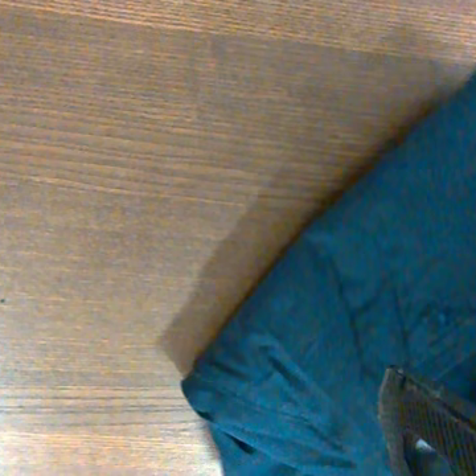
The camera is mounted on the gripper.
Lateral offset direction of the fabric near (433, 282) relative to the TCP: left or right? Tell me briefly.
Easy: right.
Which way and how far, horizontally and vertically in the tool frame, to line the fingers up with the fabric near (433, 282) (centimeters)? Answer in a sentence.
Go 17.7 centimeters right and 8.3 centimeters down.
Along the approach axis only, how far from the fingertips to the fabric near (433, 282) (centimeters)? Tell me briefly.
Approximately 17.9 centimeters.
